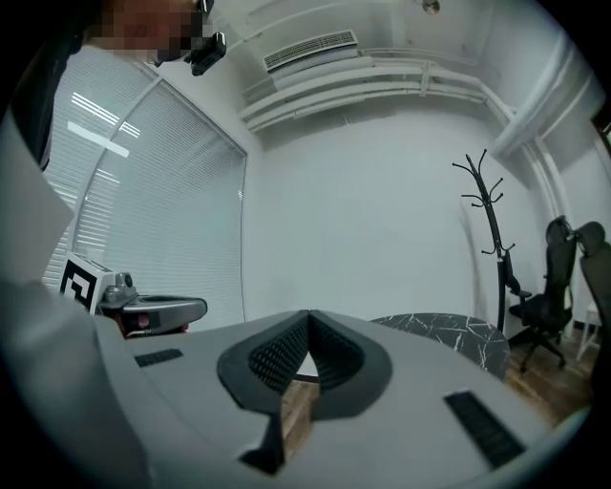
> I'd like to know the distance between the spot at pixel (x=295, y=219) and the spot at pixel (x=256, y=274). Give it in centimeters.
Looks like 65.7cm.
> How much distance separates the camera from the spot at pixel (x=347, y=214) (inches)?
It's 48.8in away.
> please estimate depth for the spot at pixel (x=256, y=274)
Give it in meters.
It's about 1.295m away.
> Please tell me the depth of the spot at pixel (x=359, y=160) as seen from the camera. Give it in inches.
Estimated at 50.4in.
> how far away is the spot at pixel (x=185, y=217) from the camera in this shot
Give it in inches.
Somewhere near 30.6in.
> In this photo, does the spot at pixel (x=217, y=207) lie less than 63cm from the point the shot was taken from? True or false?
False
